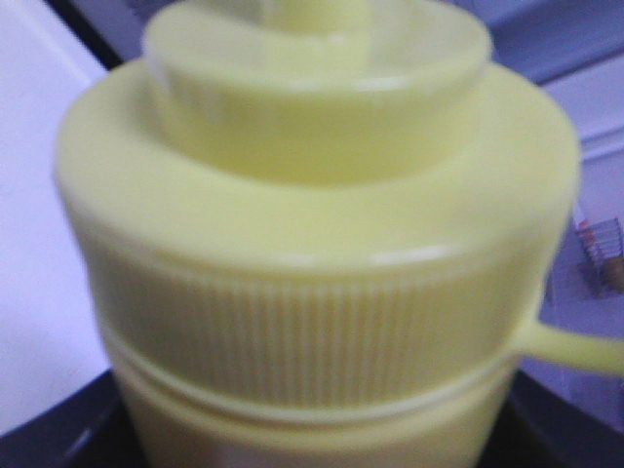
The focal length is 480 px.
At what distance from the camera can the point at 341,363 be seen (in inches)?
2.62

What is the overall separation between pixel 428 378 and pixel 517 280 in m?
0.023

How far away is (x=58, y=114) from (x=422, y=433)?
30.2 centimetres

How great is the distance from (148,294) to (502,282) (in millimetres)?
53

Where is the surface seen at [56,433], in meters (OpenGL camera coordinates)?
(-0.035, -0.029, -0.068)

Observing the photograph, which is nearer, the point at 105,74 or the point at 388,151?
the point at 388,151

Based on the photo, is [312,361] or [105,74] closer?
[312,361]

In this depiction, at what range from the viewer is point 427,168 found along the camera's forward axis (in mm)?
80

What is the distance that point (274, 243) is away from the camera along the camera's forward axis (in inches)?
2.56

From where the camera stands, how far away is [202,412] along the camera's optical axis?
0.072m

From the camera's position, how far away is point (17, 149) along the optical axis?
0.277m

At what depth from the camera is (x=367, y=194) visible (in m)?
0.074

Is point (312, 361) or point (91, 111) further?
point (91, 111)

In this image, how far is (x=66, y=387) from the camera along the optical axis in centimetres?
26.6

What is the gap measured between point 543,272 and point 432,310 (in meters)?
0.040

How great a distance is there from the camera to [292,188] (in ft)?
0.241

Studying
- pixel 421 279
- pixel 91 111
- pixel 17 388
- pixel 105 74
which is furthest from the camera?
pixel 105 74

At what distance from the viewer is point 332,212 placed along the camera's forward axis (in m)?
0.070

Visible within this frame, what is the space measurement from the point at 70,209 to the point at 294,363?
4.1 cm

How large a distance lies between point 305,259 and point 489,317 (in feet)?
0.110

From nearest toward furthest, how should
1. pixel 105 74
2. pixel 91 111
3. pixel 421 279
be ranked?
pixel 421 279 < pixel 91 111 < pixel 105 74

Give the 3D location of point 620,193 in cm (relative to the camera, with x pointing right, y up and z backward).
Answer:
(63.8, 6.0, -99.2)

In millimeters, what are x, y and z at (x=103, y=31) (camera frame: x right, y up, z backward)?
(-140, 131, -331)
